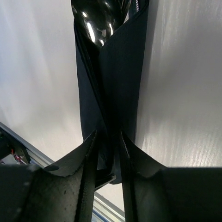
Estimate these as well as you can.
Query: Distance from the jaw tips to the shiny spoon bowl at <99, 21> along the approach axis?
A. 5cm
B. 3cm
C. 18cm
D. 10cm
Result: A
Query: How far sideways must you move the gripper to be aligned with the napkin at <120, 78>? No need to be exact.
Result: 1cm to the right
